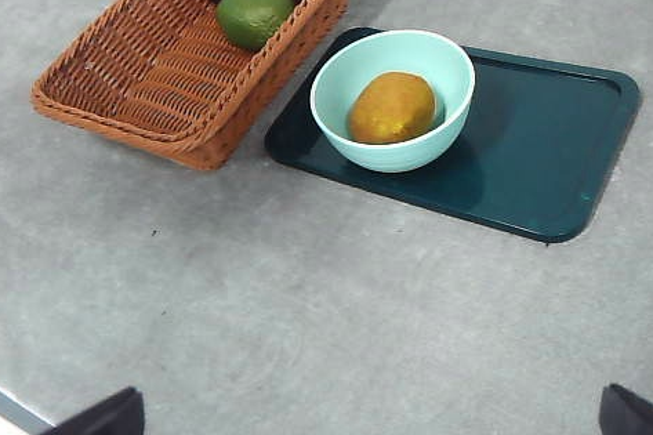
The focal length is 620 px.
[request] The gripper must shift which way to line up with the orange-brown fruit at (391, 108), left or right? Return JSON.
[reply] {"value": "right"}
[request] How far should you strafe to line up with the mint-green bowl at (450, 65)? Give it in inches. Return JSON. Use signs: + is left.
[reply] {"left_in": -2.3}
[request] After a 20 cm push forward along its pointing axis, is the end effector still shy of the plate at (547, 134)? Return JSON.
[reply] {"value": true}
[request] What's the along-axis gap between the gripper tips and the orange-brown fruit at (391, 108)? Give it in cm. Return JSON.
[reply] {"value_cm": 35.9}
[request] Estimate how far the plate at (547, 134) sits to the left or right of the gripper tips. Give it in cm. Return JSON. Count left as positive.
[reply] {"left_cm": -13.3}
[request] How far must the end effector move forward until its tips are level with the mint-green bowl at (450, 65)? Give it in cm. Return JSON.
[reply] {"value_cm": 38.1}
